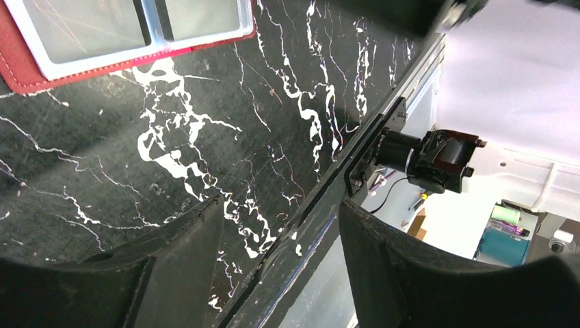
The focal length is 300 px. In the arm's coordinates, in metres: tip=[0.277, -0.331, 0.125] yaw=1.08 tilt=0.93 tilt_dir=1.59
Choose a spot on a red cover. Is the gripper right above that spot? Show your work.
Red cover: pixel (20, 73)
Going straight down, the gripper lands at: (166, 146)
Offset right in the image ≈ -0.066 m
Offset up in the image ≈ 0.060 m
Image right, in the arm's axes = (cos(yaw), sin(yaw)) = (cos(1.08), sin(1.08)) = (0.471, 0.882)
Image up, in the arm's axes = (-sin(yaw), cos(yaw)) = (-0.882, 0.471)
Move = offset right × image right + offset up × image up = -0.066 × (0.471, 0.882) + 0.060 × (-0.882, 0.471) = (-0.084, -0.030) m
Target = tip + move = (0.277, -0.331) + (-0.084, -0.030) = (0.193, -0.361) m
Length of the move = √((-0.084)² + (-0.030)²) = 0.089 m
Lined up (within 0.02 m)? 0.089 ≥ 0.02, so no
